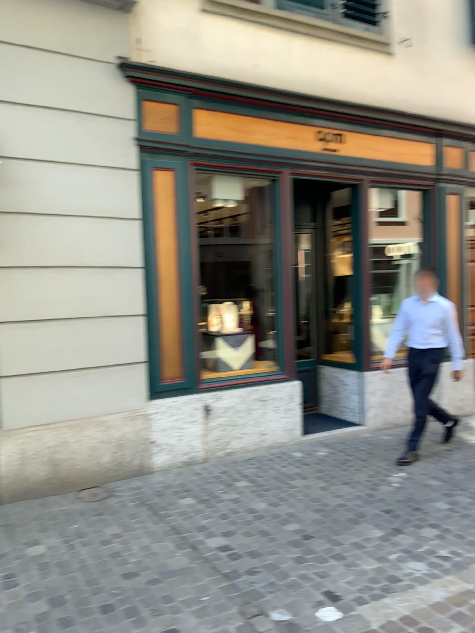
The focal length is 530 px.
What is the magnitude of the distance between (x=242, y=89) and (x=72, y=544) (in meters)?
3.95

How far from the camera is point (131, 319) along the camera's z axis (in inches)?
175

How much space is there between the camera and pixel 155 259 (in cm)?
457

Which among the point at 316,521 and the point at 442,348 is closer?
the point at 316,521

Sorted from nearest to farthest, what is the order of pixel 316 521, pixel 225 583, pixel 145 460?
pixel 225 583, pixel 316 521, pixel 145 460

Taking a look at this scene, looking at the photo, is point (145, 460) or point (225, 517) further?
point (145, 460)

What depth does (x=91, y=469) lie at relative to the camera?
4258 mm

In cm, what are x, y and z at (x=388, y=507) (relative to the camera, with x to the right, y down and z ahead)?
(108, 138, 380)

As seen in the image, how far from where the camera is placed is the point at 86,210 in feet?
13.9

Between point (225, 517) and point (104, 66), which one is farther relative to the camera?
point (104, 66)

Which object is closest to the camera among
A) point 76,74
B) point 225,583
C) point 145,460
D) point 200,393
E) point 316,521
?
point 225,583

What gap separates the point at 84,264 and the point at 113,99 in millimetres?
1383

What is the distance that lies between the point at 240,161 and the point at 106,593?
3681 mm

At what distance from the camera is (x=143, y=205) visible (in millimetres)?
4504

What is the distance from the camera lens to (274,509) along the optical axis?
377 cm

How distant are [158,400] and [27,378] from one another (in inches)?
43.8

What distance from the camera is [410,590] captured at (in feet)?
9.07

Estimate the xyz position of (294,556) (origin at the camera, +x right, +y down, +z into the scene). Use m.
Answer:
(0.33, 1.43, 3.12)

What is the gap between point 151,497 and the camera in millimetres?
4012

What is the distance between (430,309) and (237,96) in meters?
2.64

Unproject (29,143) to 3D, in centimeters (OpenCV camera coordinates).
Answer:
(-157, -129, 397)

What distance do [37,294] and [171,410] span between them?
1.51m

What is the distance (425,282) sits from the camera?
4.92 meters
